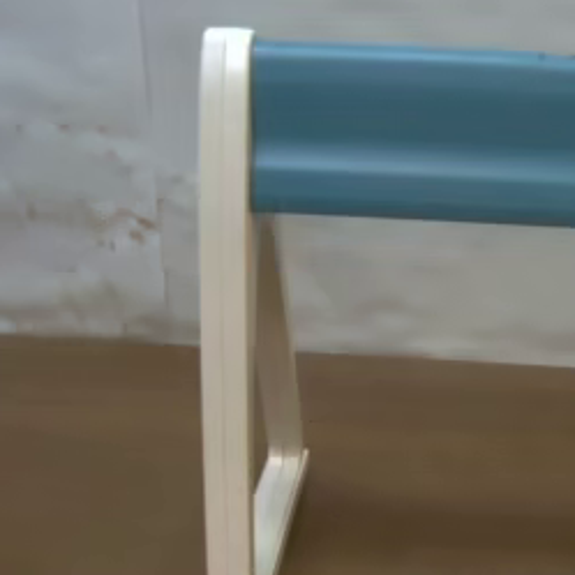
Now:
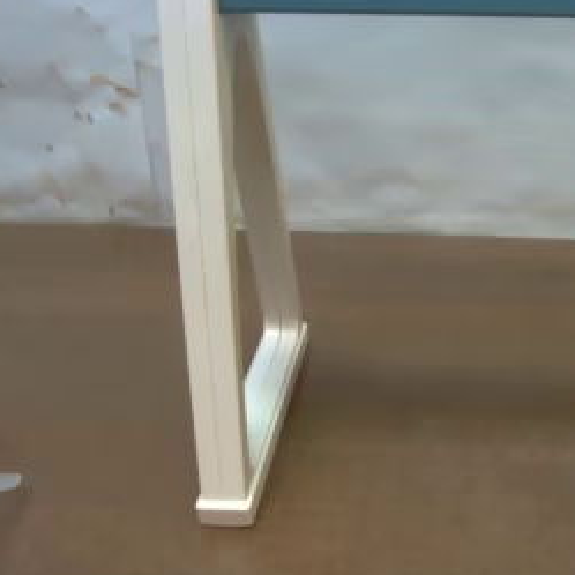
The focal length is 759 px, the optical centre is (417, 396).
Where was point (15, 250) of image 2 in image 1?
[34, 364]
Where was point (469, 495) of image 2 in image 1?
out of view
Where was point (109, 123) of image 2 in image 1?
[129, 250]
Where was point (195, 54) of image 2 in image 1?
[229, 249]
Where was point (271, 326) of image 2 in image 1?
[275, 454]
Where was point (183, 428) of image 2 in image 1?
[192, 552]
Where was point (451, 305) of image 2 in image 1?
[441, 432]
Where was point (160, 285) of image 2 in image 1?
[170, 404]
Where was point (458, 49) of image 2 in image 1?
hidden
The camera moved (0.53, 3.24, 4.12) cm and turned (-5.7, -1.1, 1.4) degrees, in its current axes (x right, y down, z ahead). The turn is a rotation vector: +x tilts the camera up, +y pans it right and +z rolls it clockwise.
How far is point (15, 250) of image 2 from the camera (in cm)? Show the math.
Match in image 1: (34, 364)
Lens distortion: small
Corrected for the turn = (34, 364) rotated by (5.7, 1.1, -1.4) degrees = (47, 298)
Parallax in y = 298 - 250 = 48 px
Pixels from centre = 298 - 396 = -98 px
Depth = (focal length * move down - pixels from centre * move ahead) / parallax = (759 * 3.24 - (-98) * 4.12) / 48 = (2459.16 - (-403.76)) / 48 = 2862.92 / 48 = 59.6 cm
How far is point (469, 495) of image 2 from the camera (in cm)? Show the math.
Match in image 1: out of view, so can't triangulate
Depth by eye: about 37.1 cm
